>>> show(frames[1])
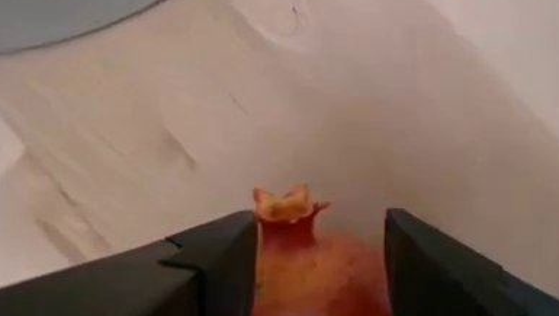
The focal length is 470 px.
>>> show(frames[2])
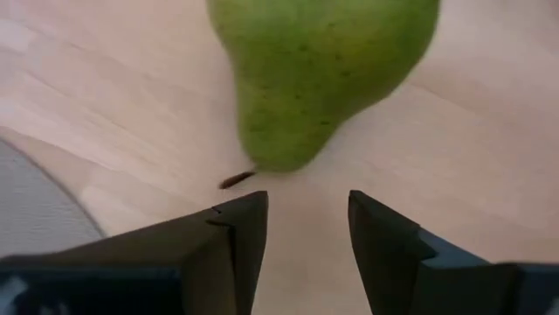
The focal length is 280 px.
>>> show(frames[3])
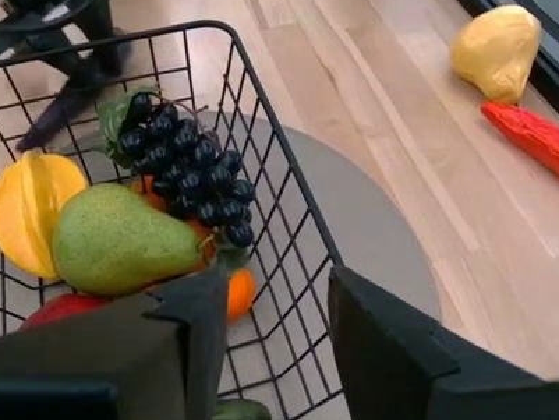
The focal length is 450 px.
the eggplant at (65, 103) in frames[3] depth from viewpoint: 391 mm
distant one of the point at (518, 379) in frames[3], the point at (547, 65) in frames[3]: The point at (547, 65) in frames[3]
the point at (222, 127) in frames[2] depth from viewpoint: 137 mm
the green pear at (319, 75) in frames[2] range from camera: 78 mm
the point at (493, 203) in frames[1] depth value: 157 mm
